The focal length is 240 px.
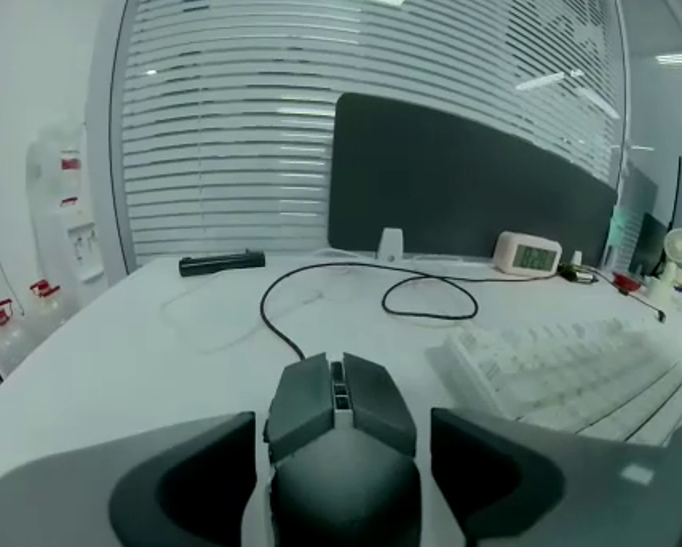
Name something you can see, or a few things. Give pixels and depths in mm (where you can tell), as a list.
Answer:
- dark grey computer mouse (344, 482): 64 mm
- keyboard (583, 371)

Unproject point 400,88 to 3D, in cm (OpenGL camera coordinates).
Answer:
(9.7, 32.2, -36.0)

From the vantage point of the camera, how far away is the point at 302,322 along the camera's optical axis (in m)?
0.214

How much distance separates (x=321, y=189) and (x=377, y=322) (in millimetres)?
260

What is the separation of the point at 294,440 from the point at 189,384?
4.05 inches

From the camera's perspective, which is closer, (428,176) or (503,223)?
(428,176)

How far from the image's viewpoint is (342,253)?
1.282 ft

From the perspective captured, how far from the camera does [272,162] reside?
1.206ft

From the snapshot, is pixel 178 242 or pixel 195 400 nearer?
pixel 195 400

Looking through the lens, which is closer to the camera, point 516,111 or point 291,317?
point 291,317

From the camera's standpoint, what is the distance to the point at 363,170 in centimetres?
34.3

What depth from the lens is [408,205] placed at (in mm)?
371

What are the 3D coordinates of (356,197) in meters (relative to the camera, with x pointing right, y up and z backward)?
(0.023, 0.115, -0.357)

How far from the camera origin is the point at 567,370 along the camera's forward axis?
0.133 m

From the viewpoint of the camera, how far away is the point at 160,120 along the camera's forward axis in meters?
0.308

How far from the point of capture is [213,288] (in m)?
0.267

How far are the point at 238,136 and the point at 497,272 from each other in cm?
50.2

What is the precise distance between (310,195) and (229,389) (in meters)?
0.328
